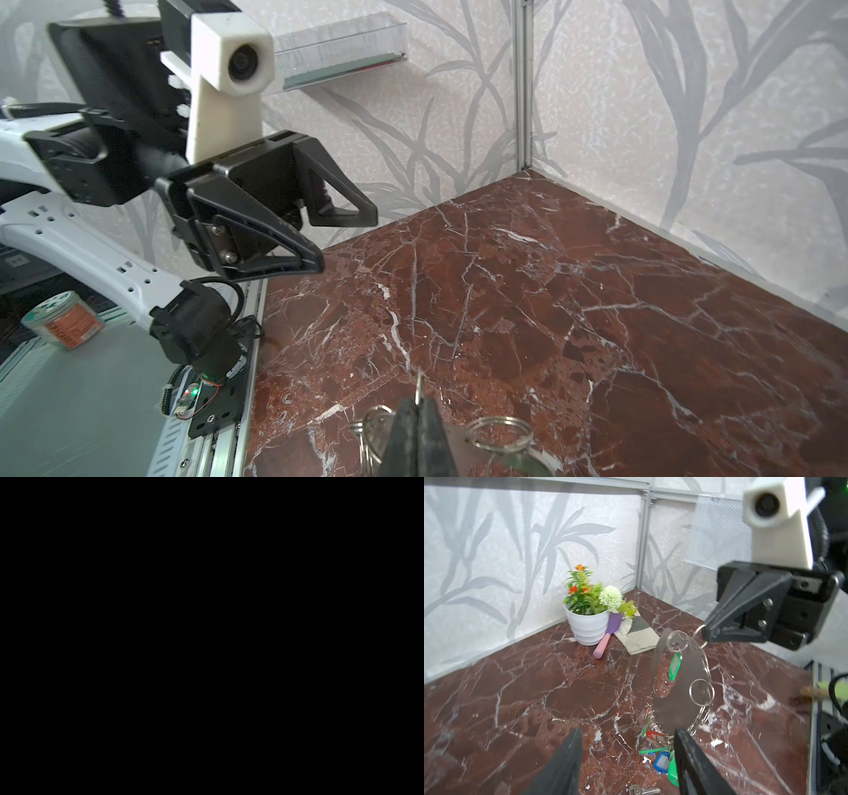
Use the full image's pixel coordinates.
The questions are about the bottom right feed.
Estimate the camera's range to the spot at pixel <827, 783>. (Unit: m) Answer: 0.341m.
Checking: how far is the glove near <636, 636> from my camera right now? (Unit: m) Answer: 0.595m.
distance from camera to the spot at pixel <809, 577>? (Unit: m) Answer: 0.165m.
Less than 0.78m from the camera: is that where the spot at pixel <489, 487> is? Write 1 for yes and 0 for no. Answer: 1
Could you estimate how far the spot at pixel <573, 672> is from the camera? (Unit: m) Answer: 0.465m.
